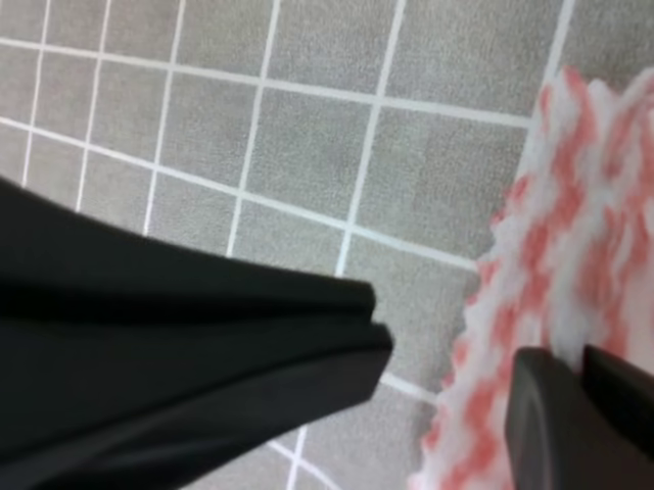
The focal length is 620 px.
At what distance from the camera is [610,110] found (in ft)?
0.462

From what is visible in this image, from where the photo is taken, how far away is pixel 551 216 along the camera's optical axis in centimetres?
14.6

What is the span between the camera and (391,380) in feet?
0.602

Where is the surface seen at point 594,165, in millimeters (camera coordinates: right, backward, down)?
(63, -141, -22)

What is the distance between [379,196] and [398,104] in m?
0.027

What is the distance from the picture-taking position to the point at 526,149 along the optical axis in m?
0.158

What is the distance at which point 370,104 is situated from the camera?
185mm

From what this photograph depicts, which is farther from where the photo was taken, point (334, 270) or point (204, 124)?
point (204, 124)

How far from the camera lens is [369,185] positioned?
18.6cm

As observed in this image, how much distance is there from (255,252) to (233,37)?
7.5 centimetres

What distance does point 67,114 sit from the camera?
277 mm

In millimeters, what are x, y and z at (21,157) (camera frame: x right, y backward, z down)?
(-141, -300, -50)

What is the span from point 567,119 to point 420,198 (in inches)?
1.72

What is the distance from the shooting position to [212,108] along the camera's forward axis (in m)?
0.225

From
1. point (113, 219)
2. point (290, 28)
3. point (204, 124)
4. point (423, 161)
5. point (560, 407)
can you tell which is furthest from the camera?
point (113, 219)

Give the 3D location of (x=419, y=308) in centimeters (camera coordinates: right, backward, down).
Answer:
(3.0, -17.7, 1.3)

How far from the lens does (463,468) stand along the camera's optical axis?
16.1cm

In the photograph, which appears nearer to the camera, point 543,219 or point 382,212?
point 543,219

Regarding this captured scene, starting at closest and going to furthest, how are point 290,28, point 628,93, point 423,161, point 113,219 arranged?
point 628,93 → point 423,161 → point 290,28 → point 113,219

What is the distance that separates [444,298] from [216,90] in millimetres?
113

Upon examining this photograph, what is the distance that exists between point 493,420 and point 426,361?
2.7 centimetres

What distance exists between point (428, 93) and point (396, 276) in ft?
0.172
